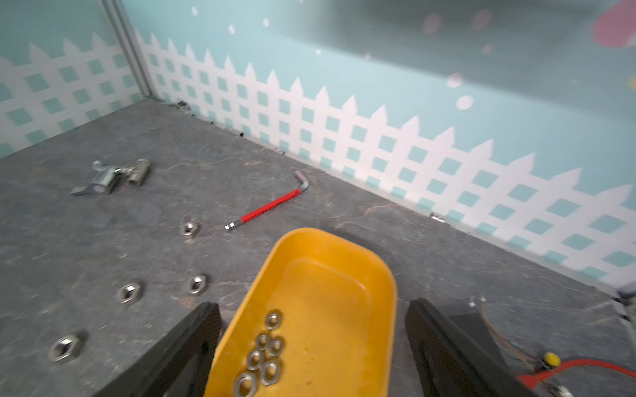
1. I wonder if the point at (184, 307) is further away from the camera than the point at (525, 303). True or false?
False
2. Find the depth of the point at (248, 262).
35.2 centimetres
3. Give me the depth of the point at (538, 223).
40.8 centimetres
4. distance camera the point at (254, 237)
38.3 centimetres
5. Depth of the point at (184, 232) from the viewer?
36.5 centimetres
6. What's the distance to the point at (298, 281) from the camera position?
33.5 centimetres
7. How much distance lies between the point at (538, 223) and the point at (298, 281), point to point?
44.7 centimetres
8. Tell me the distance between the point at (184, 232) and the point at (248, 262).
11.8 centimetres
